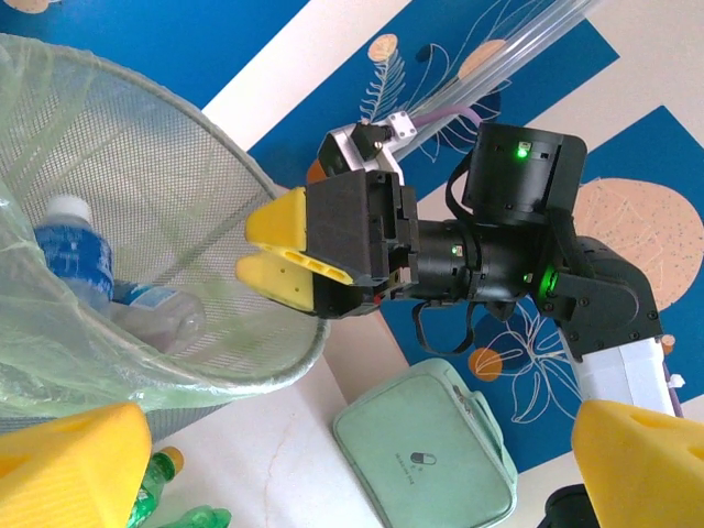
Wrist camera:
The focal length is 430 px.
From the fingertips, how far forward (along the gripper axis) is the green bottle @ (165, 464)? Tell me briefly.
22.9 centimeters in the pointing direction.
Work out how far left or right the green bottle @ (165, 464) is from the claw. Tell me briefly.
19.1 centimeters to the left, approximately.
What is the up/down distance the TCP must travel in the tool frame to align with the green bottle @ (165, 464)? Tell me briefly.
Jog 29.6 centimeters down.
